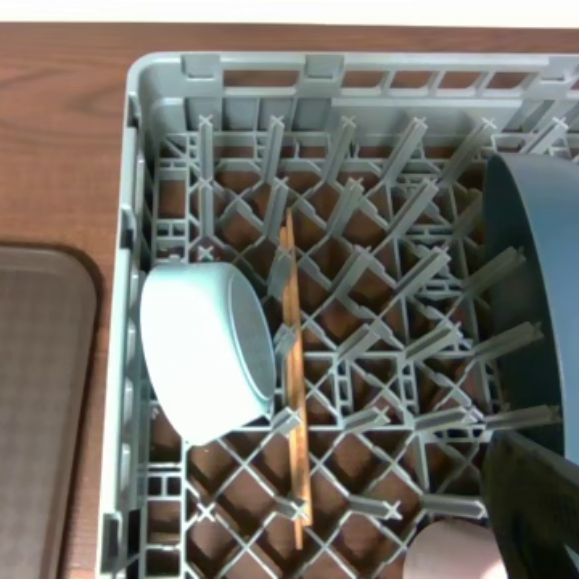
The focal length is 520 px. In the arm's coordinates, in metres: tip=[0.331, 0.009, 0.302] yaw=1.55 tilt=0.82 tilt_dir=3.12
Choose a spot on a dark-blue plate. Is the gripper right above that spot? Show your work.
Dark-blue plate: pixel (570, 322)
Spot straight below the gripper: (217, 493)
Error right in the image ≈ 0.150 m
Error up in the image ≈ 0.067 m
Image right, in the arm's axes = (cos(yaw), sin(yaw)) = (cos(1.55), sin(1.55)) = (0.021, 1.000)
Image up, in the arm's axes = (-sin(yaw), cos(yaw)) = (-1.000, 0.021)
Move = error right * image right + error up * image up = 0.150 * (0.021, 1.000) + 0.067 * (-1.000, 0.021) = (-0.064, 0.151) m
Goal = tip + move = (0.331, 0.009) + (-0.064, 0.151) = (0.267, 0.160) m
Distance to move = sqrt((-0.064)^2 + 0.151^2) = 0.164 m
Lined up (within 0.02 m)? 0.164 >= 0.02, so no
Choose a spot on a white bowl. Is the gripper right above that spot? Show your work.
White bowl: pixel (208, 348)
Spot straight below the gripper: (217, 493)
Error right in the image ≈ -0.007 m
Error up in the image ≈ 0.075 m
Image right, in the arm's axes = (cos(yaw), sin(yaw)) = (cos(1.55), sin(1.55)) = (0.021, 1.000)
Image up, in the arm's axes = (-sin(yaw), cos(yaw)) = (-1.000, 0.021)
Move = error right * image right + error up * image up = -0.007 * (0.021, 1.000) + 0.075 * (-1.000, 0.021) = (-0.075, -0.005) m
Goal = tip + move = (0.331, 0.009) + (-0.075, -0.005) = (0.256, 0.004) m
Distance to move = sqrt((-0.075)^2 + (-0.005)^2) = 0.075 m
Lined up (within 0.02 m)? 0.075 >= 0.02, so no
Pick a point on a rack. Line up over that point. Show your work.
Rack: pixel (135, 192)
Spot straight below the gripper: (217, 493)
Error right in the image ≈ -0.060 m
Error up in the image ≈ 0.197 m
Image right, in the arm's axes = (cos(yaw), sin(yaw)) = (cos(1.55), sin(1.55)) = (0.021, 1.000)
Image up, in the arm's axes = (-sin(yaw), cos(yaw)) = (-1.000, 0.021)
Move = error right * image right + error up * image up = -0.060 * (0.021, 1.000) + 0.197 * (-1.000, 0.021) = (-0.198, -0.056) m
Goal = tip + move = (0.331, 0.009) + (-0.198, -0.056) = (0.133, -0.047) m
Distance to move = sqrt((-0.198)^2 + (-0.056)^2) = 0.206 m
Lined up already (within 0.02 m)? 0.206 >= 0.02, so no
